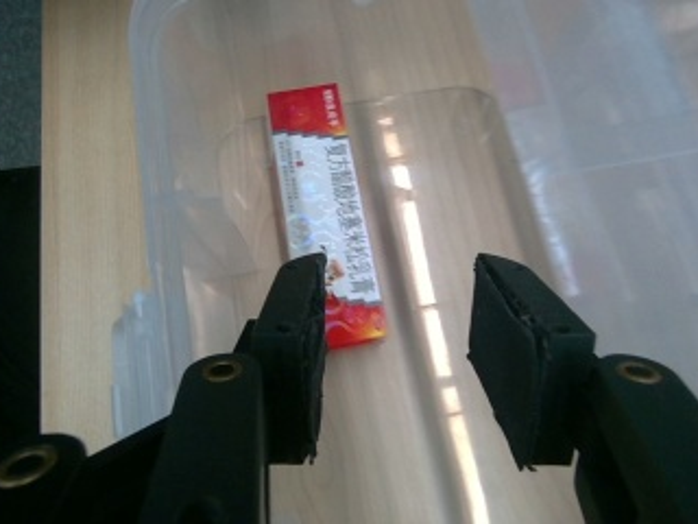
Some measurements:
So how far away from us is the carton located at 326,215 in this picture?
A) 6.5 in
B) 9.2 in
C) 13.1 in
B) 9.2 in
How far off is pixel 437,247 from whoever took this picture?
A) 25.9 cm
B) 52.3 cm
A) 25.9 cm
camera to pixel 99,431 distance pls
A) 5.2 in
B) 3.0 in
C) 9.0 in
C) 9.0 in
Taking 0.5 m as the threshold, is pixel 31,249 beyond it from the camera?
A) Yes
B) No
B) No
